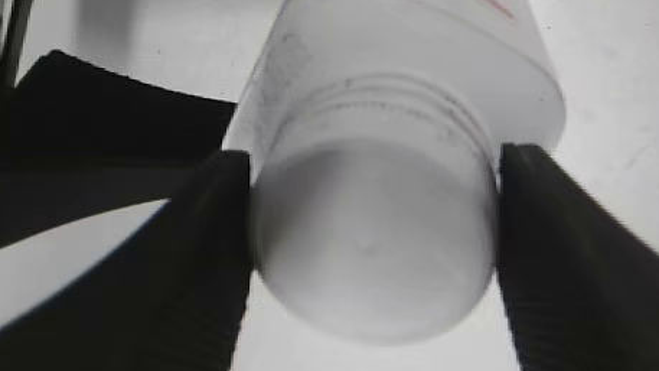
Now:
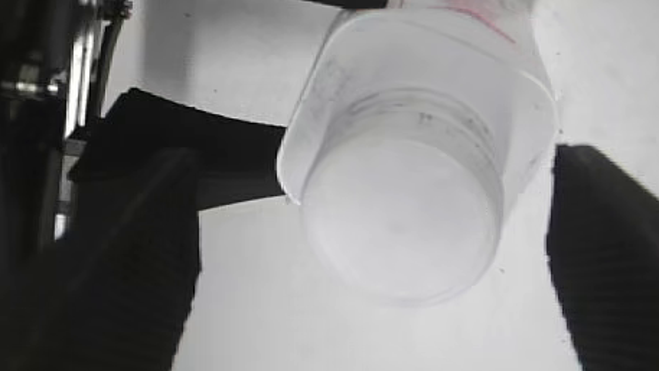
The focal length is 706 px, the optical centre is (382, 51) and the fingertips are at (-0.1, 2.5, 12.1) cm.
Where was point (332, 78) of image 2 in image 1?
[290, 56]
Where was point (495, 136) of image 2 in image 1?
[490, 136]
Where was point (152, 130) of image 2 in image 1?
[73, 105]
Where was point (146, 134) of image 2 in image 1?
[66, 111]
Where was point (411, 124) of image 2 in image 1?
[387, 122]
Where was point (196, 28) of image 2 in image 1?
out of view
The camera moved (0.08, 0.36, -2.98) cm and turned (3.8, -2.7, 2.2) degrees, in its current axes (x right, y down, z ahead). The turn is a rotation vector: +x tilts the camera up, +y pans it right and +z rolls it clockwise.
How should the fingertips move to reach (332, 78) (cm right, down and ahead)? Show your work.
In image 1: (290, 56)
Lens distortion: small
With the camera's turn undone = (290, 56) rotated by (-3.8, 2.7, -2.2) degrees = (325, 106)
Disparity in y = 106 - 78 = 28 px
Pixels from centre = 106 - 51 = 55 px
Depth = (focal length · move down - pixels from centre · move ahead) / disparity = (706 · 0.36 - 55 · (-2.98)) / 28 = (254.16 - (-163.9)) / 28 = 418.06 / 28 = 14.9 cm
Right of the camera = (x - centre x) · depth / focal length = (332 - 382) · 14.9 / 706 = -1.1 cm
Down from the camera = (y - centre y) · depth / focal length = (78 - 51) · 14.9 / 706 = 0.6 cm
From the fingertips = (right, down, depth) - fingertips = (-1.1, 0.6, 14.9) - (-0.1, 2.5, 12.1) = (-1.0, -1.9, 2.8) cm
Between the fingers? no
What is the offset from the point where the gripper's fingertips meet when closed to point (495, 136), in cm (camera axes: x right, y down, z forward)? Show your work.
In image 1: (490, 136)
Lens distortion: small
With the camera's turn undone = (490, 136) rotated by (-3.8, 2.7, -2.2) degrees = (530, 180)
Disparity in y = 180 - 136 = 44 px
Pixels from centre = 180 - 51 = 129 px
Depth = (focal length · move down - pixels from centre · move ahead) / disparity = (706 · 0.36 - 129 · (-2.98)) / 44 = (254.16 - (-384.42)) / 44 = 638.58 / 44 = 14.5 cm
Right of the camera = (x - centre x) · depth / focal length = (495 - 382) · 14.5 / 706 = 2.3 cm
Down from the camera = (y - centre y) · depth / focal length = (136 - 51) · 14.5 / 706 = 1.7 cm
From the fingertips = (right, down, depth) - fingertips = (2.3, 1.7, 14.5) - (-0.1, 2.5, 12.1) = (2.4, -0.8, 2.4) cm
Between the fingers? no
